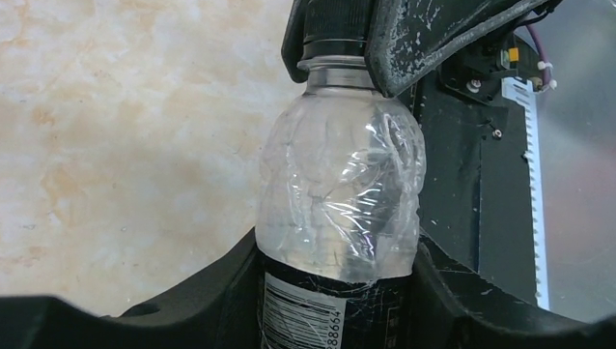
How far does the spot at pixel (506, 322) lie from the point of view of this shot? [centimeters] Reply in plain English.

The camera sees the spot at pixel (506, 322) at a depth of 6.3 cm.

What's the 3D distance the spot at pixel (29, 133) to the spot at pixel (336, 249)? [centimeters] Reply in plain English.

The direct distance between the spot at pixel (29, 133) and the spot at pixel (336, 249) works out to 23.8 cm.

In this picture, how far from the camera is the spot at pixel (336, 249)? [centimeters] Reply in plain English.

From the viewpoint of this photo, the spot at pixel (336, 249) is 10.0 cm away.

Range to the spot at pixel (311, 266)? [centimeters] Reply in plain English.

The distance from the camera to the spot at pixel (311, 266) is 10.1 cm.

